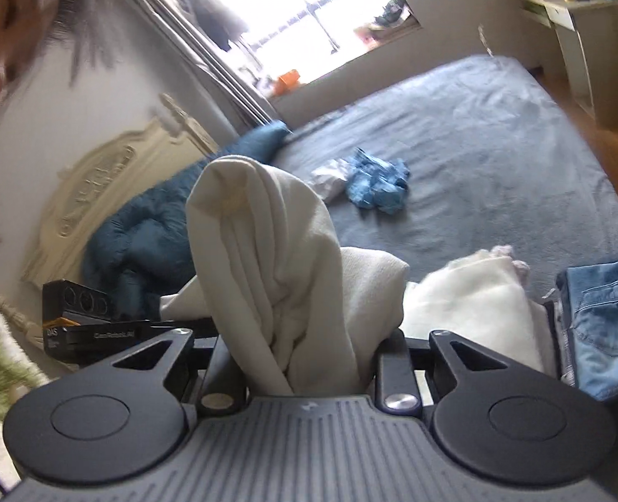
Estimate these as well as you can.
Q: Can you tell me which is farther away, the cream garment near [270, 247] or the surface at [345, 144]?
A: Probably the surface at [345, 144].
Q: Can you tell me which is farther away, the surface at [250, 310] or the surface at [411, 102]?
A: Probably the surface at [411, 102].
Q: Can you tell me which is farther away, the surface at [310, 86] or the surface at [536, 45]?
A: Probably the surface at [310, 86].
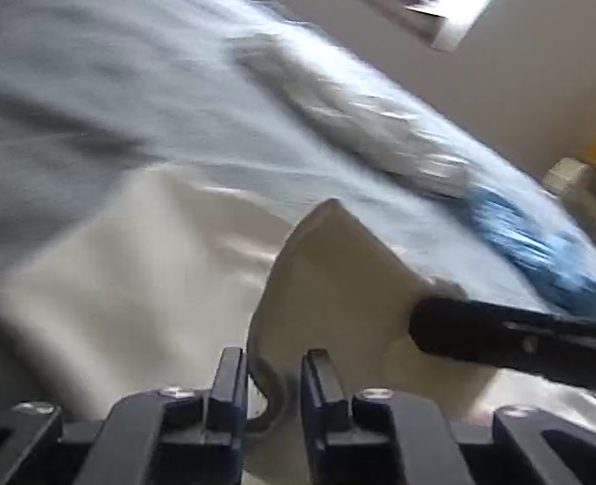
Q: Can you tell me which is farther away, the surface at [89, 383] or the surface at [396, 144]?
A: Probably the surface at [396, 144].
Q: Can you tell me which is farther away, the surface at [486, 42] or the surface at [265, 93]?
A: Probably the surface at [486, 42].
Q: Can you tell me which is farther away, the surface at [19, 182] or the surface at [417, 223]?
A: Probably the surface at [417, 223].
